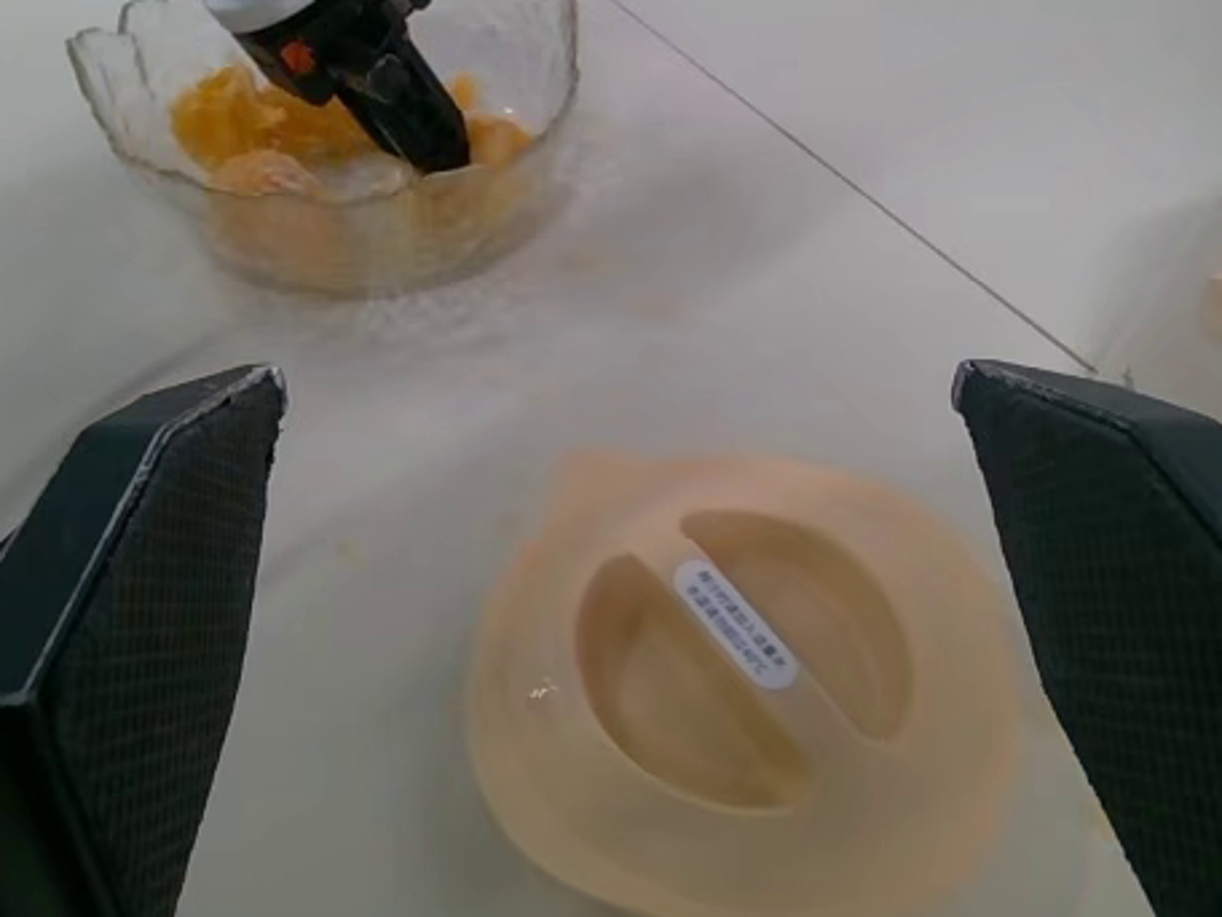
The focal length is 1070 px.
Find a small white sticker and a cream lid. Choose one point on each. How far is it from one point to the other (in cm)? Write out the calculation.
Small white sticker: pixel (730, 620), depth ≈ 26.0 cm
Cream lid: pixel (749, 687), depth ≈ 25.1 cm
Offset across the image ≈ 1.4 cm
Depth offset = 26.0 - 25.1 = 0.9 cm
Total distance = sqrt(offset across the image^2 + depth offset^2) = sqrt(1.4^2 + 0.9^2) = 1.7 cm
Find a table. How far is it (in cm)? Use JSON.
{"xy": [810, 194], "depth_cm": 43.2}
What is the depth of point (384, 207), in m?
0.34
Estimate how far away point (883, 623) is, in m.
0.27
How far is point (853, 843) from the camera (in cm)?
23.1
